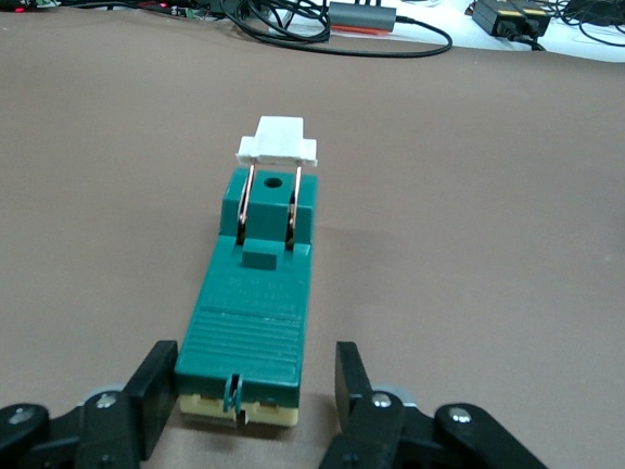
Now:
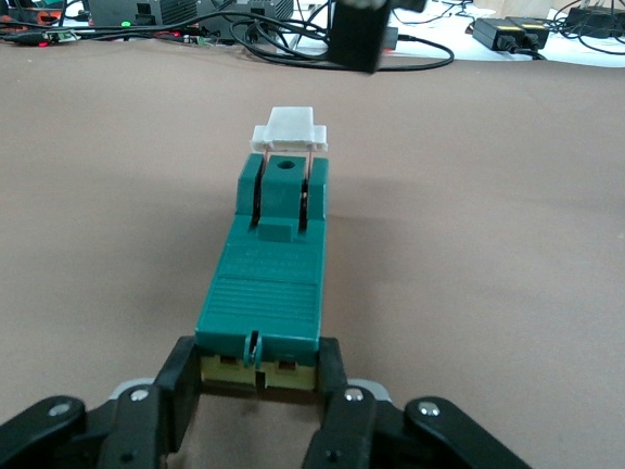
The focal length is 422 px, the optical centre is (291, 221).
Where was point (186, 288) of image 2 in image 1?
[167, 307]
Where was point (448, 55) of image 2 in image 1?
[446, 42]
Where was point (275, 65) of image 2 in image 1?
[266, 46]
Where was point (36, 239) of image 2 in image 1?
[11, 246]
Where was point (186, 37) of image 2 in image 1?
[173, 8]
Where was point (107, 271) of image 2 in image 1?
[86, 286]
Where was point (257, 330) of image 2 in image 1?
[238, 373]
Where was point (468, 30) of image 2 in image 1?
[468, 11]
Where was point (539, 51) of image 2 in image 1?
[539, 40]
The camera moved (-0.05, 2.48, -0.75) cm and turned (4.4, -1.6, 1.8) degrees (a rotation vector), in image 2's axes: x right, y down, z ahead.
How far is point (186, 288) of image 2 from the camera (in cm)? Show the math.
Same point in image 1: (167, 307)
Lens distortion: small
With the camera's turn undone = (167, 307) rotated by (-4.4, 1.6, -1.8) degrees = (181, 344)
Parallax in y = 344 - 288 = 56 px
Pixels from centre = 344 - 221 = 123 px
Depth = (focal length * move down - pixels from centre * move ahead) / parallax = (422 * 2.48 - 123 * (-0.75)) / 56 = (1046.56 - (-92.25)) / 56 = 1138.81 / 56 = 20.3 cm
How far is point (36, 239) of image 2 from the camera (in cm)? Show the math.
Same point in image 1: (11, 246)
Lens distortion: small
With the camera's turn undone = (11, 246) rotated by (-4.4, 1.6, -1.8) degrees = (27, 287)
Parallax in y = 287 - 239 = 48 px
Pixels from centre = 287 - 221 = 66 px
Depth = (focal length * move down - pixels from centre * move ahead) / parallax = (422 * 2.48 - 66 * (-0.75)) / 48 = (1046.56 - (-49.5)) / 48 = 1096.06 / 48 = 22.8 cm
